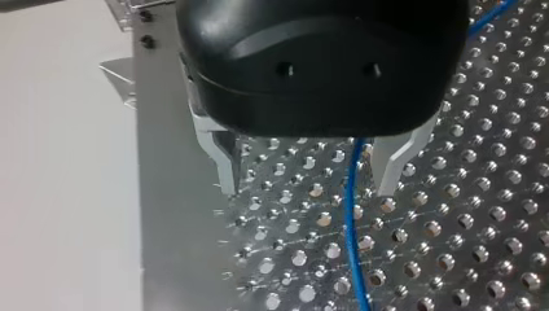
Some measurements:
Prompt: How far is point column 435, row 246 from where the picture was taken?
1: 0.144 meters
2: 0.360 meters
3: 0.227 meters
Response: 3

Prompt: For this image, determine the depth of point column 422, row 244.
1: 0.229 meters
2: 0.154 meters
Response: 1

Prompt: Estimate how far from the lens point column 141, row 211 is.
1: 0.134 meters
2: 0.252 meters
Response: 2

